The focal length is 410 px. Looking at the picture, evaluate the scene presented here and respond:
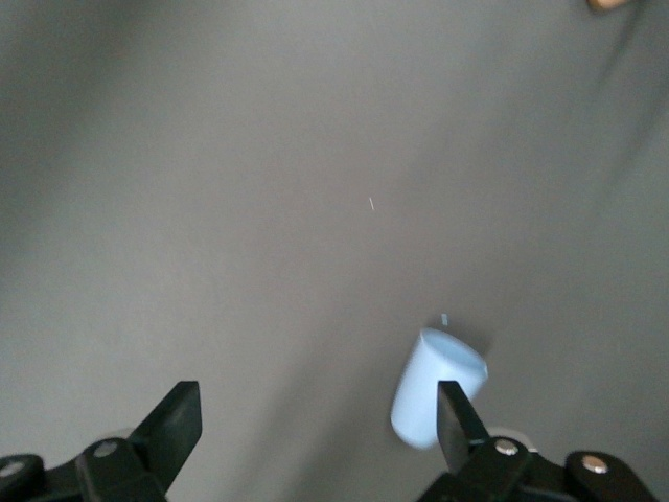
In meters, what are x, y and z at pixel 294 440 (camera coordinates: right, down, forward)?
(-0.052, 0.227, 0.485)

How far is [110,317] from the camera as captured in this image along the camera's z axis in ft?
1.47

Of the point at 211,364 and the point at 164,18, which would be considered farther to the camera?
the point at 211,364

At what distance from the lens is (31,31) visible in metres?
0.40

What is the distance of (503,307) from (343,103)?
296 mm

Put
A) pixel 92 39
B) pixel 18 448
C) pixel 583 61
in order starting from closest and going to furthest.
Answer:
1. pixel 92 39
2. pixel 583 61
3. pixel 18 448

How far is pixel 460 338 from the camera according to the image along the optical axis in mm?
476

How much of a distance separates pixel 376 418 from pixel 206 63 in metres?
0.44

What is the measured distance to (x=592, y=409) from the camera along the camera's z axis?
501 mm

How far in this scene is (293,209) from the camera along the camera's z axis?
0.44 metres

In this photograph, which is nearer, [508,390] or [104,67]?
[104,67]

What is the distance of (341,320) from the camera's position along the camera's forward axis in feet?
1.52

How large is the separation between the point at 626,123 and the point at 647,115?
25 mm

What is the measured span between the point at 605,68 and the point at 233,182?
424mm

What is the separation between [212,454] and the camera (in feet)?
1.58

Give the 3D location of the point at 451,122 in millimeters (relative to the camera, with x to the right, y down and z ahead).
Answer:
(123, -141, 437)

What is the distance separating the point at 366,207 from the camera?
447 mm

